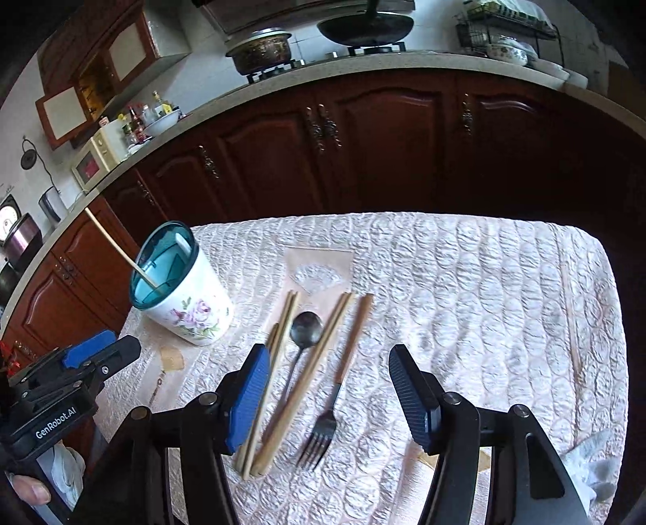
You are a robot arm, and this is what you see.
Depth-wise, of point column 397, row 198 and point column 418, row 422, the nearer is point column 418, row 422.
A straight line from point column 416, row 447 to point column 418, row 422 would be 15.0 centimetres long.
The depth at point column 294, row 401 is 23.6 centimetres.
Between point column 416, row 447 and point column 332, row 166, the one closer to the camera is point column 416, row 447.
Taking depth into account, point column 322, row 482 and point column 397, row 198 are 78.2 centimetres apart.
